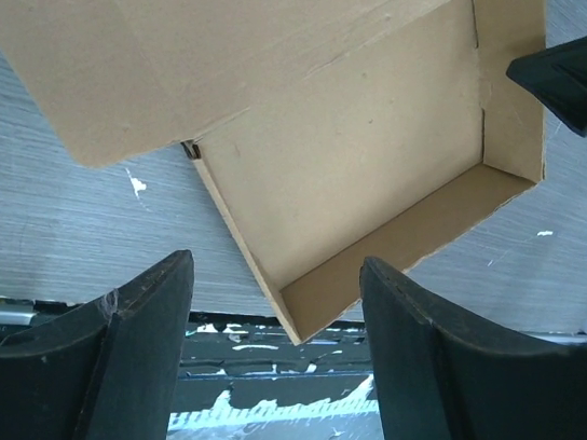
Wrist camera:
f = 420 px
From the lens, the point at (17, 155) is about 24.0 cm away.
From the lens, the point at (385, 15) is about 24.0 cm away.
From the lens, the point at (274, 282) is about 37.2 cm away.
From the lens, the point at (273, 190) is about 33.0 cm away.
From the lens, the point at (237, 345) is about 39.2 cm away.
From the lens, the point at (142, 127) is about 19.9 cm away.
